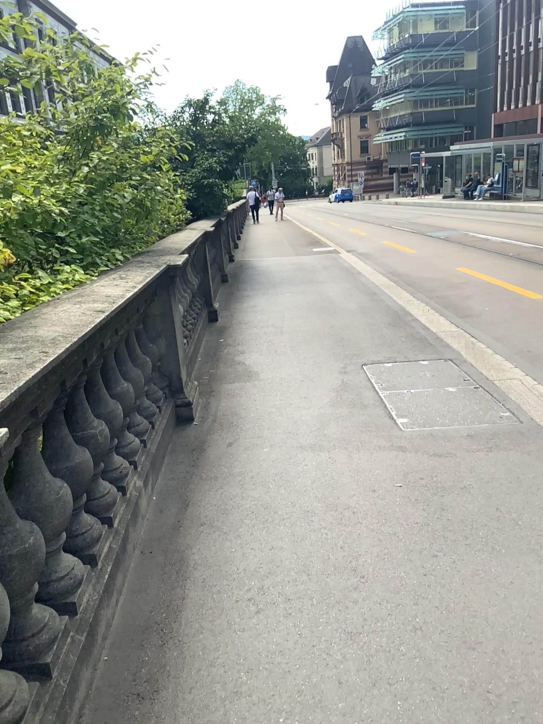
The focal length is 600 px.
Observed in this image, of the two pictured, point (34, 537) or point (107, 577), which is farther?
point (107, 577)

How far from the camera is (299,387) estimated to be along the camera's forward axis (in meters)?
4.25

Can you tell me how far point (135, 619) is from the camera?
2.10 metres

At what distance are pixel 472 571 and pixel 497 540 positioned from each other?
0.83 ft

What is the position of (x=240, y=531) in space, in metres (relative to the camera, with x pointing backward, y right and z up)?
(-2.61, -0.13, -0.77)

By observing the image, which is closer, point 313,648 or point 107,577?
point 313,648

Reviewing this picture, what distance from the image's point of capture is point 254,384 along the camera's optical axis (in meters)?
4.36

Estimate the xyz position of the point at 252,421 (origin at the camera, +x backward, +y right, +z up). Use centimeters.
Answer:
(-375, -12, -42)

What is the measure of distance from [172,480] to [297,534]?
2.73 ft

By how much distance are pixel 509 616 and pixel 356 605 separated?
50 cm

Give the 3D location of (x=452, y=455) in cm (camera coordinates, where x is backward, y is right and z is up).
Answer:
(-312, 94, -52)

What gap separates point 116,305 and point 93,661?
114cm

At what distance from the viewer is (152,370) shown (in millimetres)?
3590

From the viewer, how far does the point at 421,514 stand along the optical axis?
104 inches

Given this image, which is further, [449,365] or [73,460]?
[449,365]

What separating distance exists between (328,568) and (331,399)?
5.88 ft

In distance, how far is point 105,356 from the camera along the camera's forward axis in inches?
96.7

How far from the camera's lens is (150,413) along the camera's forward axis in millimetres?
3408

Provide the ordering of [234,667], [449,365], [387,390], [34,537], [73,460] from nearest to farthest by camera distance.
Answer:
[34,537], [234,667], [73,460], [387,390], [449,365]

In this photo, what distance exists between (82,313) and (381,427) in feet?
6.94

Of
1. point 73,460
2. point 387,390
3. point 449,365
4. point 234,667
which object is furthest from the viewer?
point 449,365

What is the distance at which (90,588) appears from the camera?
76.7 inches

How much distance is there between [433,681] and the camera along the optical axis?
176 centimetres
